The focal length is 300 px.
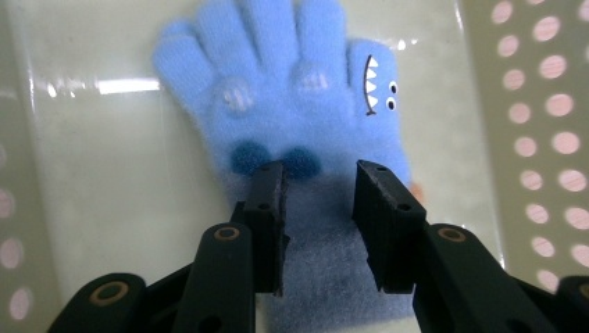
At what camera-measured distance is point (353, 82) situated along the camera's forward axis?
4.61 inches

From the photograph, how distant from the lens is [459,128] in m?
0.150

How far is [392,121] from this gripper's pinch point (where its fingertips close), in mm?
39

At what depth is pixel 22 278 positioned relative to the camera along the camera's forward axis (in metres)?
0.097

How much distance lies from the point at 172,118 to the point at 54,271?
0.237 ft

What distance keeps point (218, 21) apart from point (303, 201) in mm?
73

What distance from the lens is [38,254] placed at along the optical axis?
105 mm

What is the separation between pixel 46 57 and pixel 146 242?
80 millimetres

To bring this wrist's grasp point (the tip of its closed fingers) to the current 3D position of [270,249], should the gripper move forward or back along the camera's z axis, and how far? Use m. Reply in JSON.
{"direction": "back", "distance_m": 0.041}

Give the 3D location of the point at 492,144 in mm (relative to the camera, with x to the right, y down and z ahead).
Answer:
(97, -11, 147)

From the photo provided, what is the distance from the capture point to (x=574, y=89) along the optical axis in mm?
112

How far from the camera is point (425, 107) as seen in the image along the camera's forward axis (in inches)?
5.78

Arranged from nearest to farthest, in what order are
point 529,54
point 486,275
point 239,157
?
point 486,275 < point 239,157 < point 529,54

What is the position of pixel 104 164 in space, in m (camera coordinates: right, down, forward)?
(-0.075, -0.001, 0.118)

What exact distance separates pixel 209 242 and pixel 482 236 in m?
0.144

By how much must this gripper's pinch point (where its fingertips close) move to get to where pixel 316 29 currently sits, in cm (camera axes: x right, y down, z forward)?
(-0.1, -6.1, 0.3)

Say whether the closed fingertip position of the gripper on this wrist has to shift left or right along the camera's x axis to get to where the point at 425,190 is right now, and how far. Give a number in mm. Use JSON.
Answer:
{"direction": "right", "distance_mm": 54}

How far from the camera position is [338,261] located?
93mm

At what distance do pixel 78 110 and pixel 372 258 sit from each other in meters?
0.120

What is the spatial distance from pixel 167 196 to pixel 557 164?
15.9 centimetres

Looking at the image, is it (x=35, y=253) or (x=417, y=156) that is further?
(x=417, y=156)

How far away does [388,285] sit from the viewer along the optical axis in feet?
0.250

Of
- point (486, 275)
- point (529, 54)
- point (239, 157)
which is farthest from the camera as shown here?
point (529, 54)

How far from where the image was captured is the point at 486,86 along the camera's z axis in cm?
14.4

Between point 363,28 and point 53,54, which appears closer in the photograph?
point 53,54

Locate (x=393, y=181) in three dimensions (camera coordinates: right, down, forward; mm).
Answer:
(27, 4, 83)

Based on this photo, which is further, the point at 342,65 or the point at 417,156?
the point at 417,156
